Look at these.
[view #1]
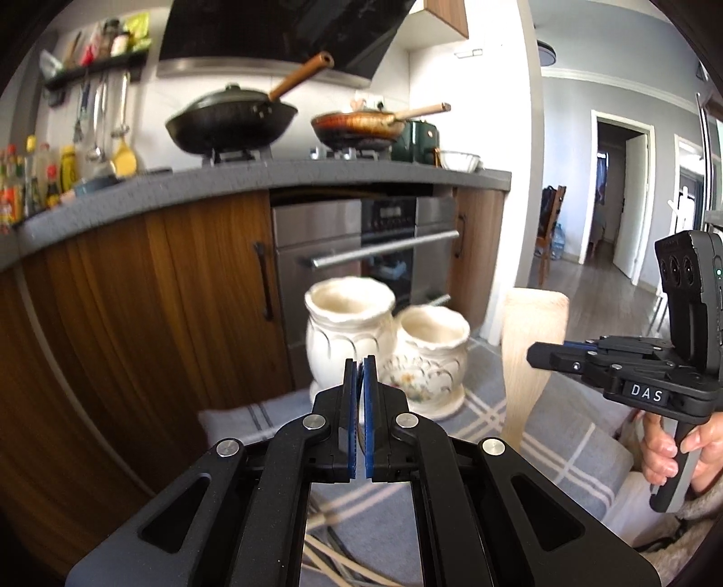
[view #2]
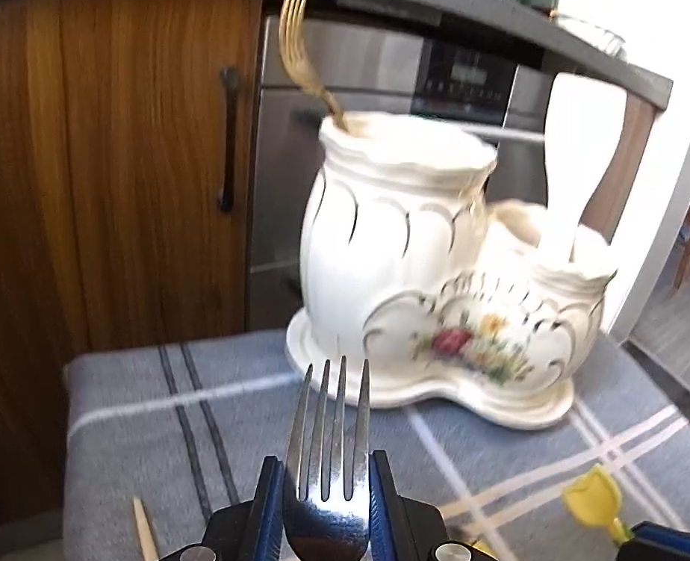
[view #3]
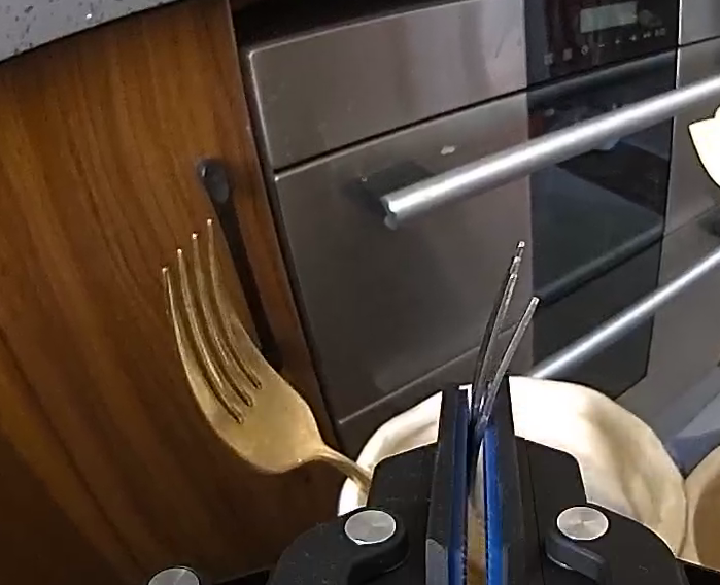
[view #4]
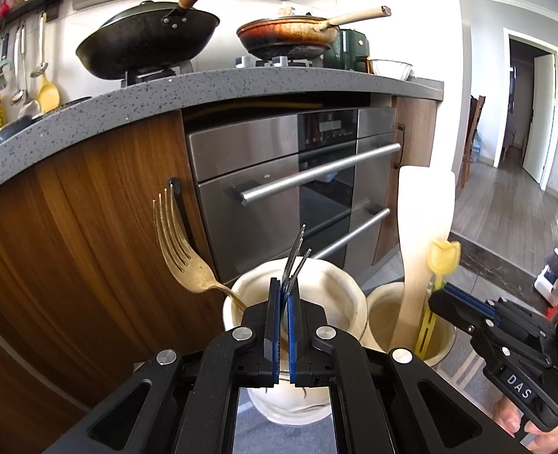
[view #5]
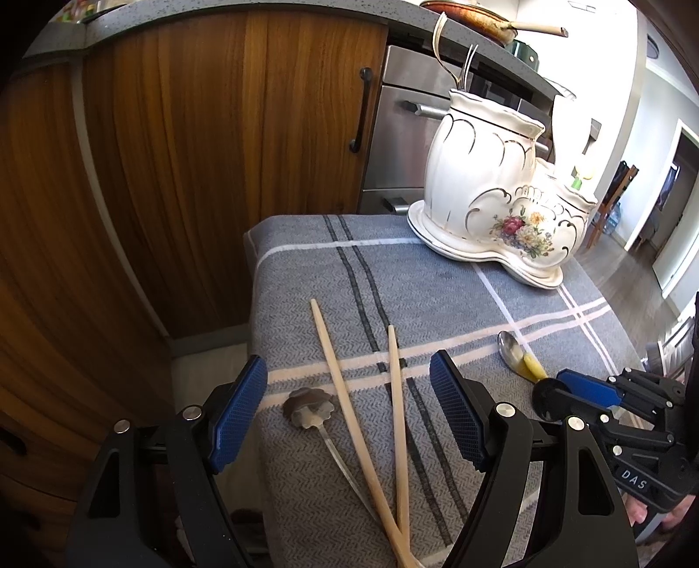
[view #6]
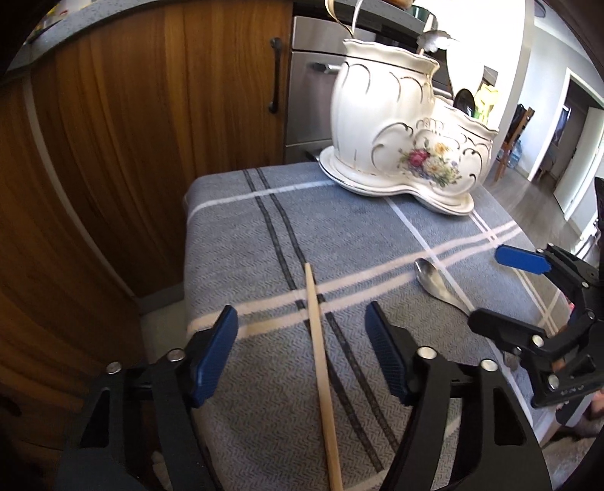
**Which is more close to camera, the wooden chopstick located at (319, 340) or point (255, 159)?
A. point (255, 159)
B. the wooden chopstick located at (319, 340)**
B

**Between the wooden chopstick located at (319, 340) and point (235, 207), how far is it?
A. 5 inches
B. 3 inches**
A

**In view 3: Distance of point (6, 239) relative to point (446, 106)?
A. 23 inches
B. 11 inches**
B

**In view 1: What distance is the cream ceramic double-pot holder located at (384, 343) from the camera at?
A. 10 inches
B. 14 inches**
A

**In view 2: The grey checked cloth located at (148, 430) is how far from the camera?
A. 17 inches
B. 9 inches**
B

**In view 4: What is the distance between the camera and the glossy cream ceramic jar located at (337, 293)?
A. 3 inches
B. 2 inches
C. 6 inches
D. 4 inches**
C

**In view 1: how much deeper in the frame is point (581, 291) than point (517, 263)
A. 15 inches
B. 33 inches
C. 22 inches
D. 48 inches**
B

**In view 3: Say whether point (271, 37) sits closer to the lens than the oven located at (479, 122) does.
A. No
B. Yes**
B

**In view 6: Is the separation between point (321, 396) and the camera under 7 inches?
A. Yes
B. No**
A

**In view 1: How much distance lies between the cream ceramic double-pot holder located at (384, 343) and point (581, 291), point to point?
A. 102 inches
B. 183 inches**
A

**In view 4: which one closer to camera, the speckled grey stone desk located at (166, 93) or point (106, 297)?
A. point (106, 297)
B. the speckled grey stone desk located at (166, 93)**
B

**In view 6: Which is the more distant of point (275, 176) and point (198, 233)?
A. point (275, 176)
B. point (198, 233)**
A

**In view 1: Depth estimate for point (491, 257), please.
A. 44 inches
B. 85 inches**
A

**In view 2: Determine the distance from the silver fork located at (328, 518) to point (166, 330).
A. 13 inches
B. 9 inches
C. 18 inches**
C

